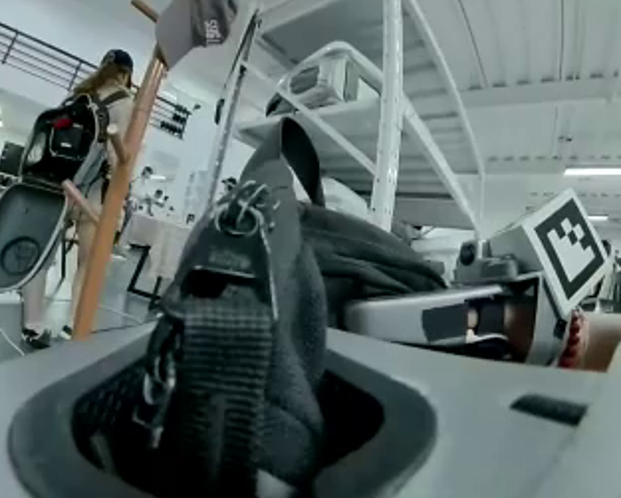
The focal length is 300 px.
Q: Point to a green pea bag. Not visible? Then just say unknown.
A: unknown
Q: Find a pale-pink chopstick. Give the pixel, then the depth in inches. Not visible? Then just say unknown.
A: unknown
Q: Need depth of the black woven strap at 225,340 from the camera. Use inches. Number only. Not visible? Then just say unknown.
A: 3.1
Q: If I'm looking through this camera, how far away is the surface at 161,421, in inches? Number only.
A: 3.0
